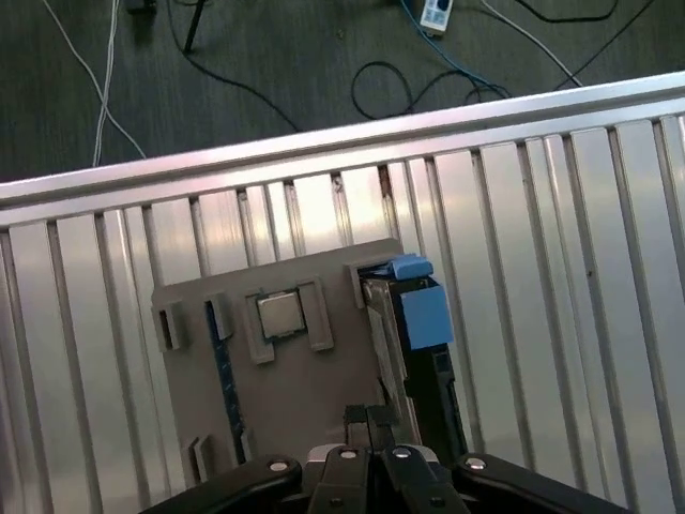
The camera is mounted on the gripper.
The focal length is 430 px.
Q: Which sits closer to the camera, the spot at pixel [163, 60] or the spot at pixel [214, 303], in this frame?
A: the spot at pixel [214, 303]
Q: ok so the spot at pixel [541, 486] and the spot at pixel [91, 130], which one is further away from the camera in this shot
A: the spot at pixel [91, 130]
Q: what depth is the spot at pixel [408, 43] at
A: 121.4 centimetres
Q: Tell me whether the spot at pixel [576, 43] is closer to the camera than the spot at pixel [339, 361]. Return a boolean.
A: false
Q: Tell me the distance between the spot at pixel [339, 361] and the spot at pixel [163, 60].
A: 119.2 centimetres
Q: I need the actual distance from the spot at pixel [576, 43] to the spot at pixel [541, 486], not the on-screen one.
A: 148.3 centimetres
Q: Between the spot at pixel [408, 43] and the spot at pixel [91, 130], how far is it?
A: 93.8 centimetres
